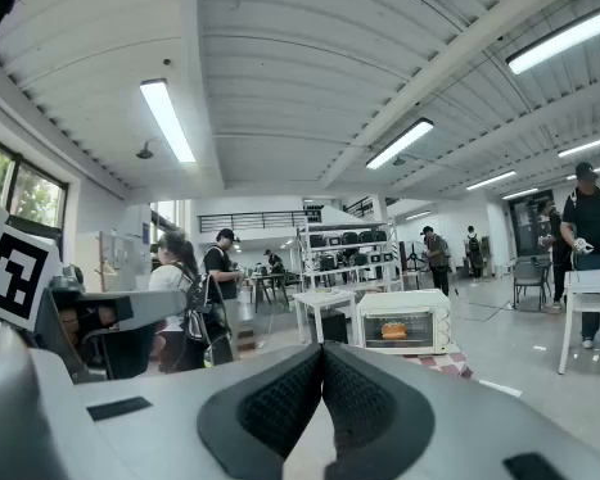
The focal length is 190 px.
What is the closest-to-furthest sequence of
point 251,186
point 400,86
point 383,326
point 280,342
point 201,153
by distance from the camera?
1. point 383,326
2. point 400,86
3. point 201,153
4. point 280,342
5. point 251,186

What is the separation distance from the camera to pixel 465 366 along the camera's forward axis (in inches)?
21.53

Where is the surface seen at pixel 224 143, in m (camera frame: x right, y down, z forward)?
(-1.034, -1.291, 2.401)

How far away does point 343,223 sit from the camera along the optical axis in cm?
349.1

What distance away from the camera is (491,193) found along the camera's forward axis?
405.4 cm

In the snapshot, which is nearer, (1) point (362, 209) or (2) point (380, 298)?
(2) point (380, 298)

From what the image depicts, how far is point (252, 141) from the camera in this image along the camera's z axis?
2470mm

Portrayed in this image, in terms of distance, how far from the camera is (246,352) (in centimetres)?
251.4

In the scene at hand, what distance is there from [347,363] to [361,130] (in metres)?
2.879

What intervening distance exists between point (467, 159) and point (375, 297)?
399.9 centimetres

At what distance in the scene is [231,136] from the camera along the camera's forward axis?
223.9cm

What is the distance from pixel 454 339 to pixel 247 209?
5081mm

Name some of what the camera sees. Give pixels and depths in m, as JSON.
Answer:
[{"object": "toaster oven", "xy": [401, 322], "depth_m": 0.775}]

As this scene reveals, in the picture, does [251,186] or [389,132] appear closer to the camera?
[389,132]

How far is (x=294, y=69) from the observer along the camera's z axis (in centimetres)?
143.6

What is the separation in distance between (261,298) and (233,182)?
110.48 inches

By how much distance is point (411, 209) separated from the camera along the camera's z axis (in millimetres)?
4785

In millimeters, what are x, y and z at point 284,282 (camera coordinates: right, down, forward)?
(-389, 1058, 4702)
